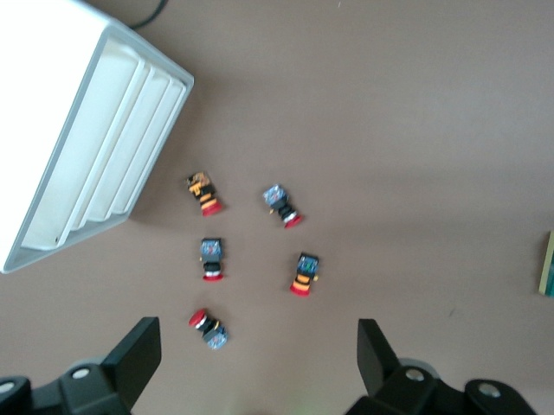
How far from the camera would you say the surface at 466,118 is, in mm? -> 582 mm
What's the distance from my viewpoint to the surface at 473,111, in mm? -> 580 mm
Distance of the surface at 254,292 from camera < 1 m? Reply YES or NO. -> YES
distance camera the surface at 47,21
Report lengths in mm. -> 301 mm
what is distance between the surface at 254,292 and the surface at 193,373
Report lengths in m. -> 0.222 m
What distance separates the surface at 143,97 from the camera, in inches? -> 17.5 in
